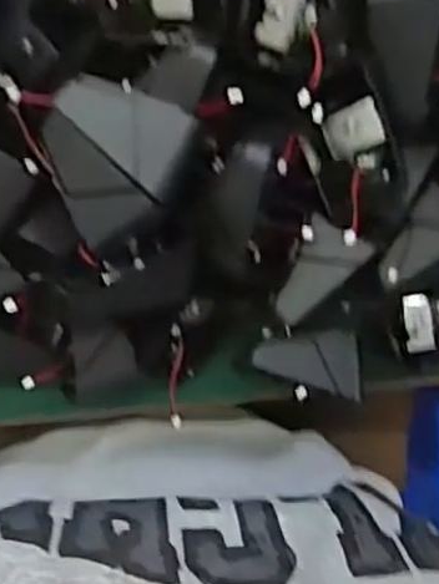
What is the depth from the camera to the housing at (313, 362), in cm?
43.2
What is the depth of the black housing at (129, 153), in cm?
36.6
